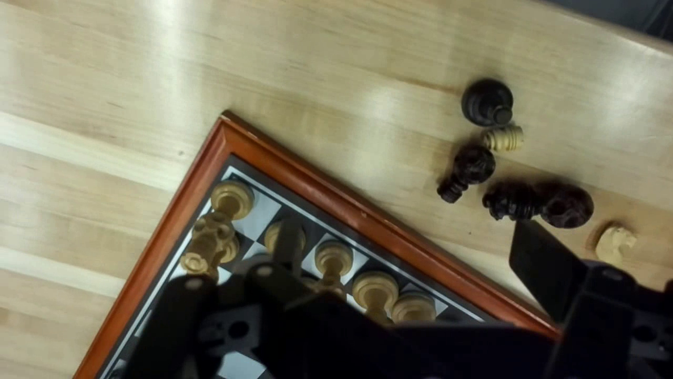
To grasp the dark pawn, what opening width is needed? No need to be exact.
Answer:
A grasp on the dark pawn requires a jaw opening of about 3 cm.
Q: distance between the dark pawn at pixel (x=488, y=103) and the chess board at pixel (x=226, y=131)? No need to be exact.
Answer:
The distance of the dark pawn from the chess board is about 17 cm.
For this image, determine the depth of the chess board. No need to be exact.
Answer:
The picture puts the chess board at a depth of 27 cm.
